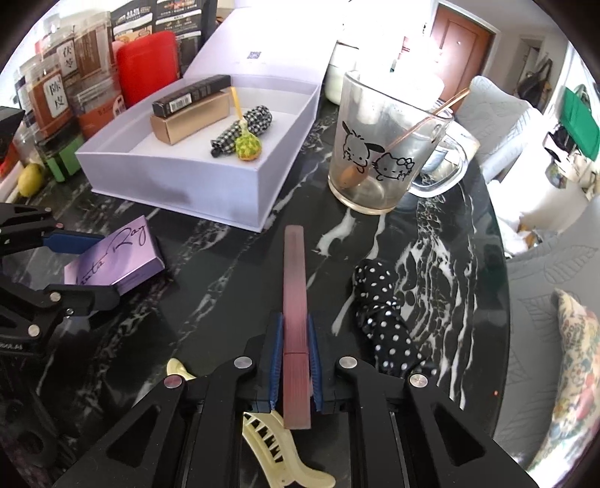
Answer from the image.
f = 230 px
From where the picture was taken, the point at (125, 366) is about 11.0 centimeters away.
Checking the point at (242, 157) against the point at (393, 339), the one with less depth is the point at (393, 339).
From where the picture was taken, the point at (294, 399) is about 9.5 centimeters away.
The point at (229, 398) lies at roughly 5.9 centimeters from the camera.
Going straight from the point at (393, 339) to the point at (420, 119) covers 13.2 centimeters.
Between the point at (361, 185) and the point at (420, 119), the object deeper in the scene is the point at (361, 185).
